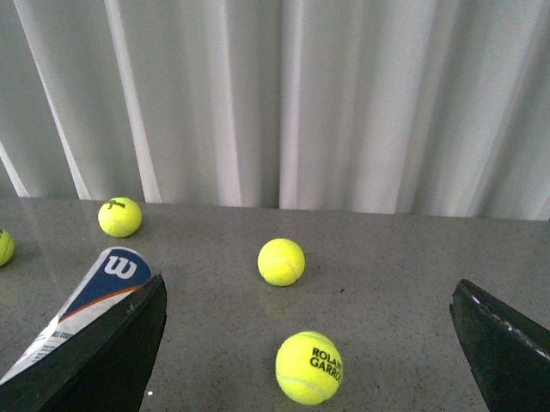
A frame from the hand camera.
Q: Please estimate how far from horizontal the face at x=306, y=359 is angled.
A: 19 deg
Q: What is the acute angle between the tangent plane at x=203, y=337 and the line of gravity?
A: 90 deg
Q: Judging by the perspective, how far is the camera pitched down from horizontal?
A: 29 deg
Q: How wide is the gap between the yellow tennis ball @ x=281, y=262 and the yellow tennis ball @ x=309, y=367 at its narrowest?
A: 12 centimeters
